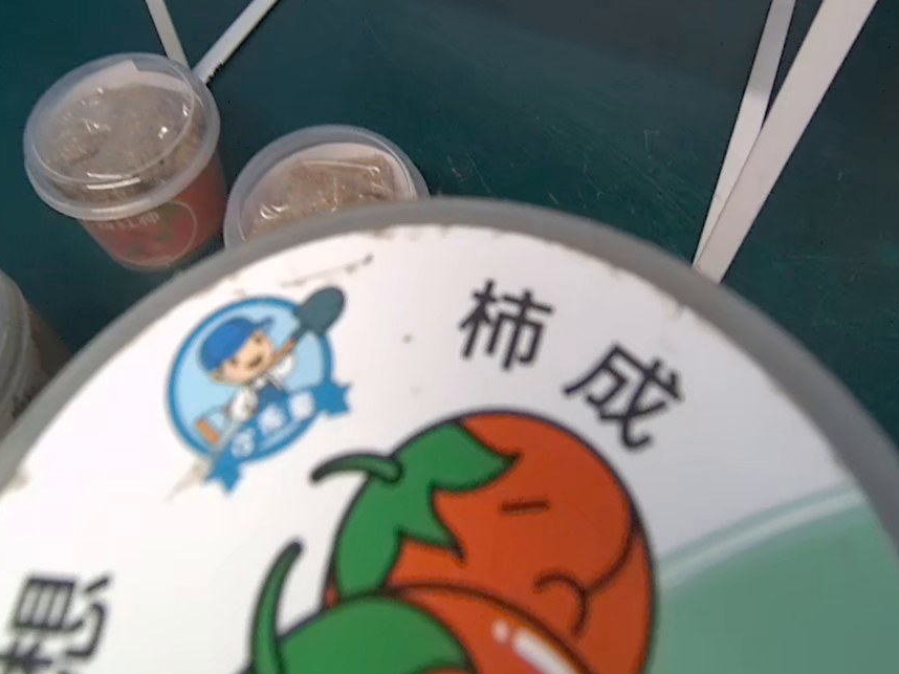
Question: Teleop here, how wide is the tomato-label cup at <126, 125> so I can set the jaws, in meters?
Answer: 0.078 m.

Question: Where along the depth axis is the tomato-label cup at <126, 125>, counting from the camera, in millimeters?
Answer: 312 mm.

